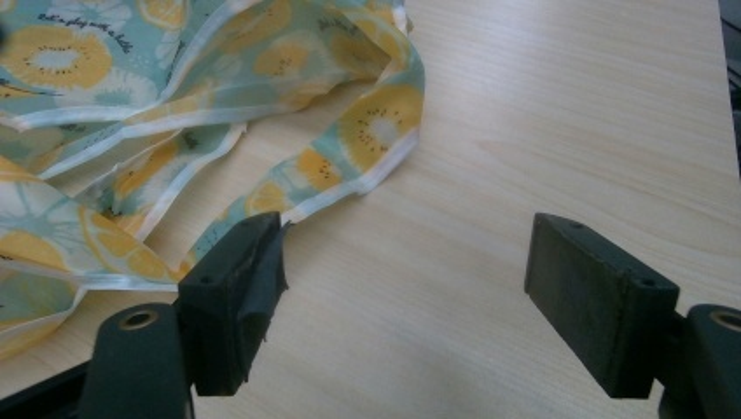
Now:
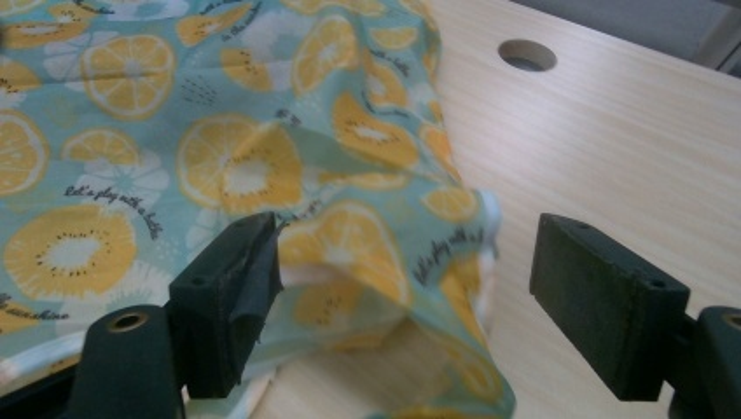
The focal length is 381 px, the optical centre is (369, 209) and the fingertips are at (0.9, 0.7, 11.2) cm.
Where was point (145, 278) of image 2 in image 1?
[124, 80]
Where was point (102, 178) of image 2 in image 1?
[70, 11]
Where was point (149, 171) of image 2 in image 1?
[112, 7]
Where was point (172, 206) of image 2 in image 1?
[138, 29]
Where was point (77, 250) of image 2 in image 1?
[60, 57]
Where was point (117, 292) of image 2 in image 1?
[102, 88]
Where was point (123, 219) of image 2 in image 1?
[95, 39]
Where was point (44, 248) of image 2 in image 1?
[29, 54]
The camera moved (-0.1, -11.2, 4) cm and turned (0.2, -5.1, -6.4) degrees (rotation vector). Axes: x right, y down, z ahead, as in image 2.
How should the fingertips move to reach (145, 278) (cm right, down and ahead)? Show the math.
In image 1: (124, 80)
Lens distortion: small
With the camera's turn undone = (124, 80) rotated by (-0.2, 5.1, 6.4) degrees = (184, 64)
Shift in y = 64 - 278 = -214 px
Pixels from centre = 64 - 209 = -145 px
Depth = (focal length × move down - pixels from centre × move ahead) / shift = (381 × (-11.2) - (-145) × 4) / (-214) = (-4267.2 - (-580)) / (-214) = -3687.2 / (-214) = 17.2 cm
Right of the camera = (x - centre x) × depth / focal length = (145 - 369) × 17.2 / 381 = -10.1 cm
Down from the camera = (y - centre y) × depth / focal length = (278 - 209) × 17.2 / 381 = 3.1 cm
Offset = (right, down, depth) - fingertips = (-10.1, 3.1, 17.2) - (0.9, 0.7, 11.2) = (-11.0, 2.4, 6.0) cm
Between the fingers? no
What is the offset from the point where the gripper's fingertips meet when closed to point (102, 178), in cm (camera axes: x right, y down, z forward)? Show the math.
In image 1: (70, 11)
Lens distortion: small
With the camera's turn undone = (70, 11) rotated by (-0.2, 5.1, 6.4) degrees = (144, -4)
Shift in y = -4 - 178 = -182 px
Pixels from centre = -4 - 209 = -213 px
Depth = (focal length × move down - pixels from centre × move ahead) / shift = (381 × (-11.2) - (-213) × 4) / (-182) = (-4267.2 - (-852)) / (-182) = -3415.2 / (-182) = 18.8 cm
Right of the camera = (x - centre x) × depth / focal length = (102 - 369) × 18.8 / 381 = -13.2 cm
Down from the camera = (y - centre y) × depth / focal length = (178 - 209) × 18.8 / 381 = -1.5 cm
Offset = (right, down, depth) - fingertips = (-13.2, -1.5, 18.8) - (0.9, 0.7, 11.2) = (-14.1, -2.2, 7.6) cm
Between the fingers? no
